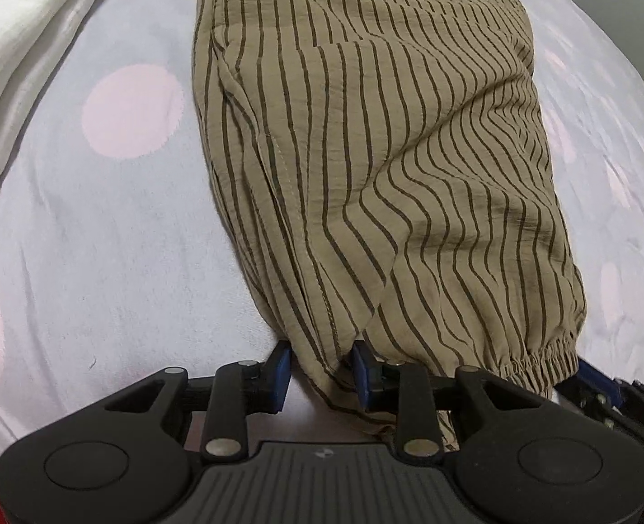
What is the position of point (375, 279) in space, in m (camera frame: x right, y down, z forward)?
(0.024, 0.008, 0.151)

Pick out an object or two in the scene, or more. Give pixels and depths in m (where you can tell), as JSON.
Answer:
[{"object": "striped garment", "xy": [390, 157], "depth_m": 0.173}, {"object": "folded white cloth", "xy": [9, 66]}]

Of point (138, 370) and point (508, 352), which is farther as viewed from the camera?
point (508, 352)

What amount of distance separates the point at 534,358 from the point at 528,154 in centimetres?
15.6

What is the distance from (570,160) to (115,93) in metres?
0.42

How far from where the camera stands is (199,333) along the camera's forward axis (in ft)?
0.50

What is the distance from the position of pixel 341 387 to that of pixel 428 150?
0.466 ft

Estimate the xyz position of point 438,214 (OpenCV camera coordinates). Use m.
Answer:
(0.060, -0.024, 0.165)

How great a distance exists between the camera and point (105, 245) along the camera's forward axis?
0.483 feet

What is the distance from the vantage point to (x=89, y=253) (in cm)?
14.4

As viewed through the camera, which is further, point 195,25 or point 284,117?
point 195,25

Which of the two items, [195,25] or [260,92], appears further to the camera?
[195,25]

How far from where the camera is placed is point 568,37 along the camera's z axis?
0.41 metres

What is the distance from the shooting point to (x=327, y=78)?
0.558 feet

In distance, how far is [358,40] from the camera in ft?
0.61

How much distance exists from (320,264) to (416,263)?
49 millimetres

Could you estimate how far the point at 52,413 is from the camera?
12.1cm

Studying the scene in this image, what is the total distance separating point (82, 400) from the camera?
0.420 ft
